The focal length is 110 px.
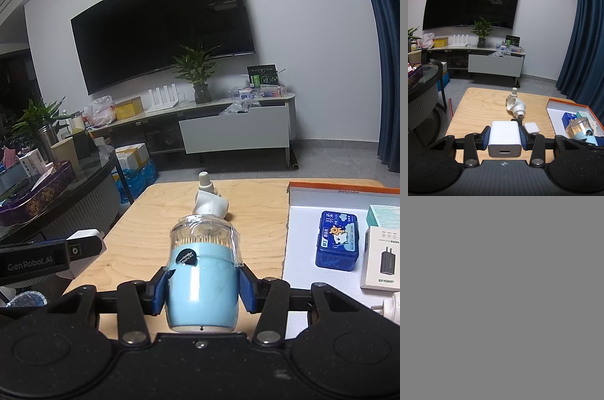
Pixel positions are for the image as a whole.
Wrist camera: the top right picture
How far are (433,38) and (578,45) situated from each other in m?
1.977

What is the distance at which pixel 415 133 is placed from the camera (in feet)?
1.403

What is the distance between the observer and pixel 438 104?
877mm

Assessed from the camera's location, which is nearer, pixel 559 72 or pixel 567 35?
pixel 567 35

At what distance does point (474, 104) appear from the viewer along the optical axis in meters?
0.414

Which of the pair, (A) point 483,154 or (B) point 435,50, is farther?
(B) point 435,50

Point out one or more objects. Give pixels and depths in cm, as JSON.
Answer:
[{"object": "wooden table", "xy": [481, 111], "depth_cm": 38.4}, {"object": "white USB charger", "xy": [505, 136], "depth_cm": 11.9}]

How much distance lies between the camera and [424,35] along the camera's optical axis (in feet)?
3.389

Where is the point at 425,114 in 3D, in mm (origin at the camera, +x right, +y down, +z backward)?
(-415, 79, -472)

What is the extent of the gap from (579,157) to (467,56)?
1.432 metres

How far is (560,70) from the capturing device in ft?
5.720

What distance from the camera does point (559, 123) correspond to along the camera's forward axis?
0.385 metres

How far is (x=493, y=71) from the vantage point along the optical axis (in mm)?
1242

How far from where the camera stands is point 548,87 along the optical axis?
1698mm

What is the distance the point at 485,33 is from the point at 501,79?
0.688m

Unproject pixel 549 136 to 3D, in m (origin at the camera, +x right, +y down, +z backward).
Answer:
(0.140, 0.121, -0.328)

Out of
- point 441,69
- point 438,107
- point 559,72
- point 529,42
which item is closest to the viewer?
point 441,69

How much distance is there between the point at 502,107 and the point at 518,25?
1446mm
